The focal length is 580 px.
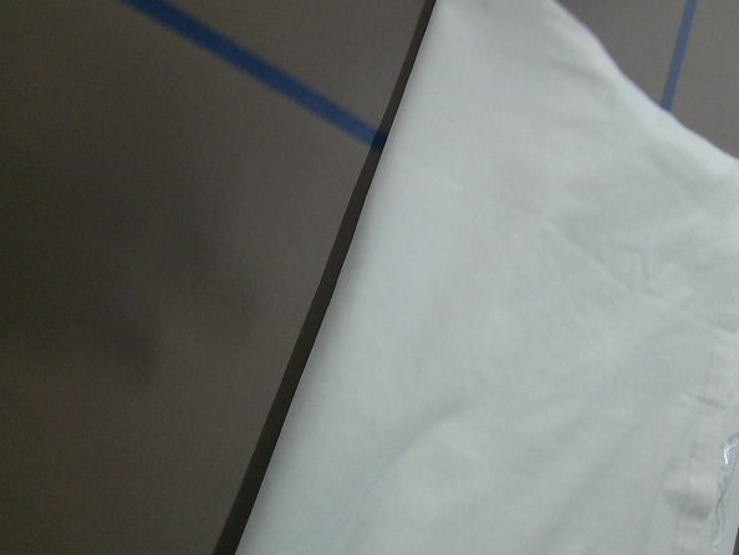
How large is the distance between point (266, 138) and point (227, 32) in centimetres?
4.8

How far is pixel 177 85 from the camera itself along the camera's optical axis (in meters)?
0.241

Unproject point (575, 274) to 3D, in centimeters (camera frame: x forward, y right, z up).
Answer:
(33.2, 11.9, 0.2)

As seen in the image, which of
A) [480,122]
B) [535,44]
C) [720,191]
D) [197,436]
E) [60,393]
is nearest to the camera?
[60,393]

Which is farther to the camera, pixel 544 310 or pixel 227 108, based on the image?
pixel 544 310

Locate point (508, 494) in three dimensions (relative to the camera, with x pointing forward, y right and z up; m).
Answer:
(0.294, 0.071, -0.111)

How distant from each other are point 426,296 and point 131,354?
13.6cm

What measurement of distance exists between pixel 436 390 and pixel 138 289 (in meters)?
0.144

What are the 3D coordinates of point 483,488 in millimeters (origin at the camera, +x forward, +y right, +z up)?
(288, 57, -106)

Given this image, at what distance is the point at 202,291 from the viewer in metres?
0.239

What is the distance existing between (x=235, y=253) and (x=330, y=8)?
0.128m

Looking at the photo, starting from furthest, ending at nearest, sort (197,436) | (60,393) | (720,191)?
(720,191), (197,436), (60,393)

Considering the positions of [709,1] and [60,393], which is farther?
[709,1]

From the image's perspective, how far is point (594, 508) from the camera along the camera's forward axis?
31.9cm

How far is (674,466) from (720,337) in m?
0.099

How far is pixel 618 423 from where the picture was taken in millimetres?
333

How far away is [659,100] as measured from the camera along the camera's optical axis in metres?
0.382

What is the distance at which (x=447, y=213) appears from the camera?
0.295 meters

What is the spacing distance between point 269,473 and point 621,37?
337 millimetres

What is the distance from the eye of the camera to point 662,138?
37.9 cm

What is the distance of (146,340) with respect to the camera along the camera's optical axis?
0.228 metres

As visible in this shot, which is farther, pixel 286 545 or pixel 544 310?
pixel 544 310

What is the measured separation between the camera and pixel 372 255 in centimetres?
27.4
